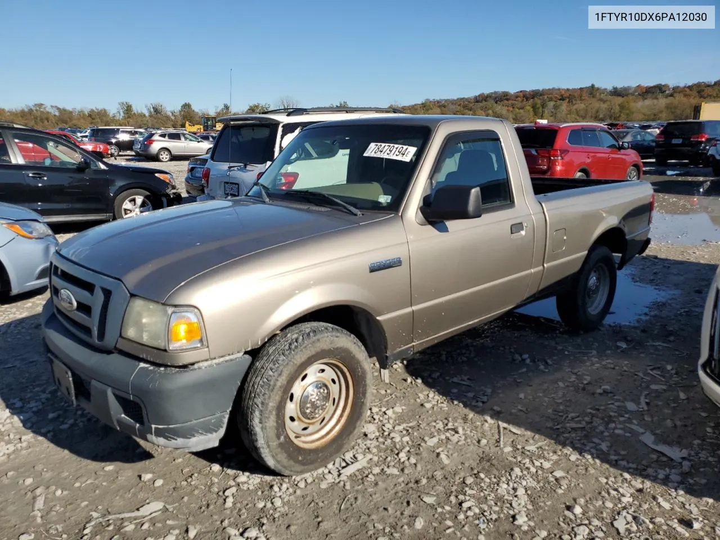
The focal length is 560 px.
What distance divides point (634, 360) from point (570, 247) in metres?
1.05

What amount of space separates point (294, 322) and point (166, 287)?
2.45 feet

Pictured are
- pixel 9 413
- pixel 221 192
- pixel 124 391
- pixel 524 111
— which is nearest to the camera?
pixel 124 391

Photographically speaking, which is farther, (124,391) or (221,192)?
(221,192)

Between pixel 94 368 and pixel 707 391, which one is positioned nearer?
pixel 94 368

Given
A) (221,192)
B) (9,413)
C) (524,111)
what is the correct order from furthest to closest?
(524,111) → (221,192) → (9,413)

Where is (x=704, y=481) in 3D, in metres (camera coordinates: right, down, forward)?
(1.86, 1.14, 3.02)

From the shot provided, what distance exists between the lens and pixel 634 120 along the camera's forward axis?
5731 centimetres

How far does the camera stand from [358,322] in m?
3.31

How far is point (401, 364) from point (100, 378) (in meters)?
2.43

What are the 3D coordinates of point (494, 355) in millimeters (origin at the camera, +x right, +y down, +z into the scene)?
(1117, 707, 4648)

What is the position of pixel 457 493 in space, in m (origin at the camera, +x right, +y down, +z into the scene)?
(0.51, 1.16, 2.91)

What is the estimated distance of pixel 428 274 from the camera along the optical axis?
3.41 meters

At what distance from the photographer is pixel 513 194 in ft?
13.4

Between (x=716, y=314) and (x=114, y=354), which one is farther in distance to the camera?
(x=716, y=314)

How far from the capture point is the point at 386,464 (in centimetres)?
317

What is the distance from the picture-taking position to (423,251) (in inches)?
132

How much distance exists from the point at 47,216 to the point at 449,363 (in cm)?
724

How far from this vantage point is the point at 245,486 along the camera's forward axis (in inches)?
116

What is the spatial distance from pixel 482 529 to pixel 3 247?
513 cm

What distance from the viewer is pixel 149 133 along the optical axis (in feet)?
96.5

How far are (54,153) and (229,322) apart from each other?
791 cm

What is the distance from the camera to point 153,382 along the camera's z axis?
2.49 m
